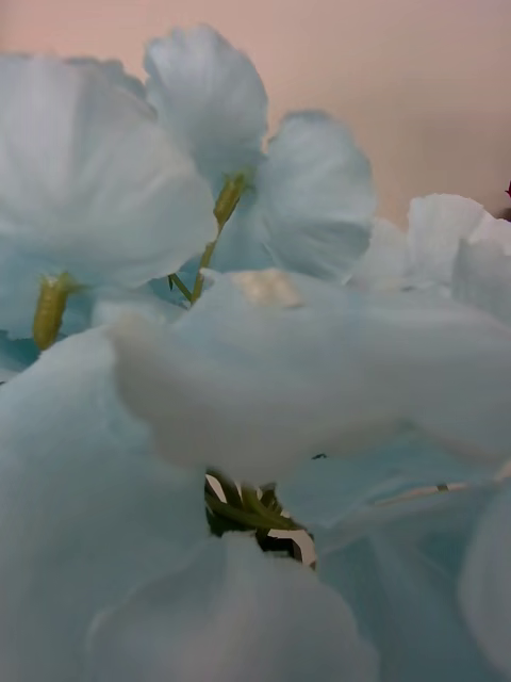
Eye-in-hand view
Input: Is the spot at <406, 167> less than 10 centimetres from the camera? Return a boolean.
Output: false
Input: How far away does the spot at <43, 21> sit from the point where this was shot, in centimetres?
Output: The distance from the camera to the spot at <43, 21> is 24.0 centimetres.
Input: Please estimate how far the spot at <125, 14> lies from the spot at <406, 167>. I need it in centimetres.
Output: The vector from the spot at <125, 14> to the spot at <406, 167> has a length of 18.4 centimetres.
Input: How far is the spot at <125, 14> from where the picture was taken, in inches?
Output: The spot at <125, 14> sits 9.4 inches from the camera.
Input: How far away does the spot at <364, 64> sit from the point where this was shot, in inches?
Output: The depth of the spot at <364, 64> is 9.2 inches.
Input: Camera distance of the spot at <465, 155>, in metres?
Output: The depth of the spot at <465, 155> is 0.230 metres.
